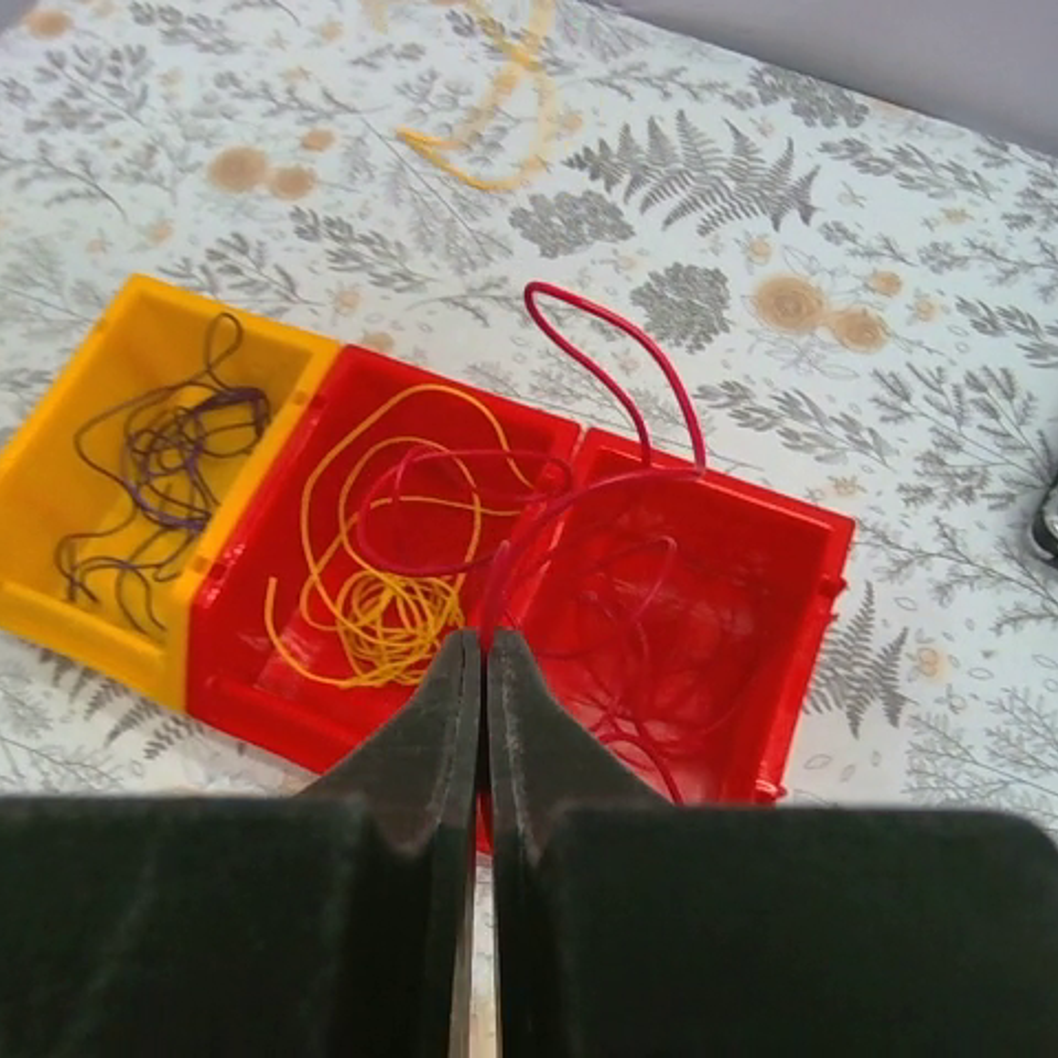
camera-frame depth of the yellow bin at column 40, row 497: 411 millimeters.
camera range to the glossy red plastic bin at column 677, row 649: 415 millimeters.
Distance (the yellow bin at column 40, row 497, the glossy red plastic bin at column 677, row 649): 313 millimeters.
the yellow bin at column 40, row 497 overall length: 180 millimeters.
